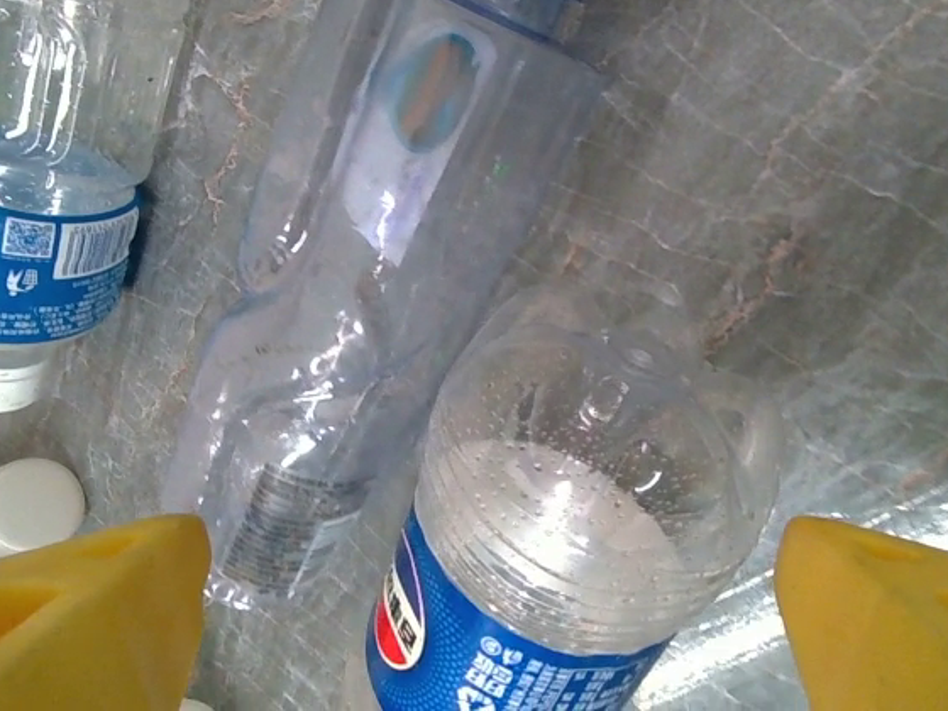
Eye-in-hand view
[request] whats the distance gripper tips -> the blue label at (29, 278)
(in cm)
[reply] roughly 17.1 centimeters
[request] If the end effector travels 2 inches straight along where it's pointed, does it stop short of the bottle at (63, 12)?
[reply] yes
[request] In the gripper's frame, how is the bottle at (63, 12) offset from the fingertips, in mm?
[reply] left by 107 millimeters, up by 65 millimeters and forward by 109 millimeters
